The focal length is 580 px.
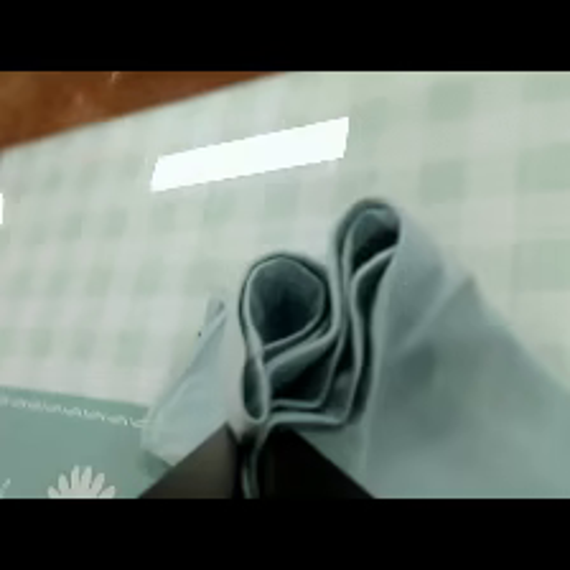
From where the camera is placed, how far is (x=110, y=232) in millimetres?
693

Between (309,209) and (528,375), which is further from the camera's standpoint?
(309,209)

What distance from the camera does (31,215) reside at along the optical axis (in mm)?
800

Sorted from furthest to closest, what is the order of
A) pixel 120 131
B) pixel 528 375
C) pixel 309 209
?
pixel 120 131, pixel 309 209, pixel 528 375

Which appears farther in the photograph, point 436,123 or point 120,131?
point 120,131

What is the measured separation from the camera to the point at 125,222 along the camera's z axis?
683mm

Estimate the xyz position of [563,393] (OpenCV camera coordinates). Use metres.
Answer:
(0.198, 0.048, 0.367)

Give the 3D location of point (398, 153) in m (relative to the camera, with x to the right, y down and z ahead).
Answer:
(0.130, -0.140, 0.503)

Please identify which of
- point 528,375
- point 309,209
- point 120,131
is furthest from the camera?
point 120,131

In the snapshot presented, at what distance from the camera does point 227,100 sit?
0.65 metres

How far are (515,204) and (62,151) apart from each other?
60.6 centimetres

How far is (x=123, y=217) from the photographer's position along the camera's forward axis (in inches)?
27.11

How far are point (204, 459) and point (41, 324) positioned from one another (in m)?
0.61

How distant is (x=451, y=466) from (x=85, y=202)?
55.4cm

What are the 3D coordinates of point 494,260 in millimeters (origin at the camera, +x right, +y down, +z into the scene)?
(178, -40, 419)

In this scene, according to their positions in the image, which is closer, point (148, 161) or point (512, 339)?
point (512, 339)

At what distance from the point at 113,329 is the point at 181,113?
0.877ft

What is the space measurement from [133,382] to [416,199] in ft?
1.06

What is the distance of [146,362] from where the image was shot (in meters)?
0.59

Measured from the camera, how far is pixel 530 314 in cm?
39.4

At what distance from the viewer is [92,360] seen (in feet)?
2.10

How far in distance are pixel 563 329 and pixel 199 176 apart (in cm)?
39.7

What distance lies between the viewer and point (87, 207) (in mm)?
734
